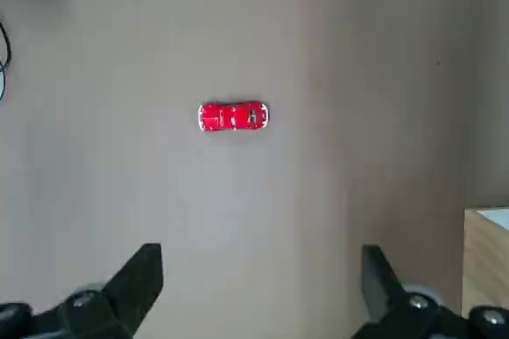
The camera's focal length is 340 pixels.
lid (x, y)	Not in view
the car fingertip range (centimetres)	42.5
